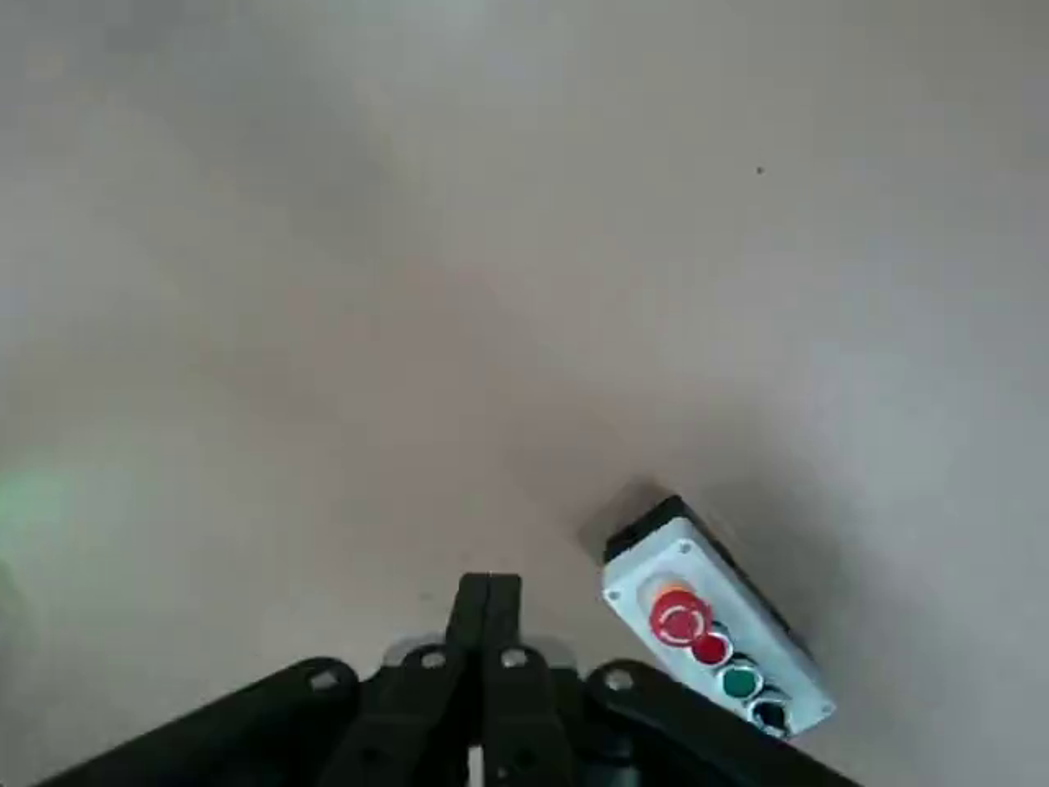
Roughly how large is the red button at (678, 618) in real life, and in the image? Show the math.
Real size ≈ 3.5 cm
Endpoints: (654, 602), (702, 634)
Apparent size = √((702 − 654)² + (634 − 602)²) = 58 px
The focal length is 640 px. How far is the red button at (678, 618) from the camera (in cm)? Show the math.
Depth = focal length × real size ÷ apparent size = 640 × 3.5 ÷ 58 = 38.6 cm
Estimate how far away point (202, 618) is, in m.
0.542
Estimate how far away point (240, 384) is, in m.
0.474
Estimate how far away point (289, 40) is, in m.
0.401
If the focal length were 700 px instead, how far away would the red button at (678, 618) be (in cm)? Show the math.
Depth = focal length × real size ÷ apparent size = 700 × 3.5 ÷ 58 = 42.2 cm
